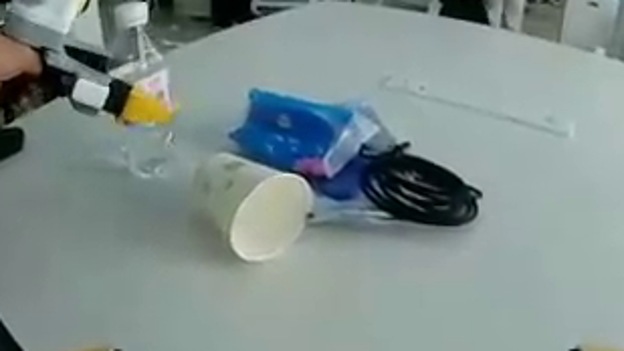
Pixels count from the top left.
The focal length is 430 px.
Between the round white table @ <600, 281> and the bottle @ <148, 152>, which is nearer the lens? The round white table.
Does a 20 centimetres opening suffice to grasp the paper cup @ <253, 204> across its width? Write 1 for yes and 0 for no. 1
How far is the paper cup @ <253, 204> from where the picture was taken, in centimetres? Roughly 30.5 centimetres.
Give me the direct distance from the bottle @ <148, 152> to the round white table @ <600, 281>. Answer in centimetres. Roughly 48.0 centimetres.
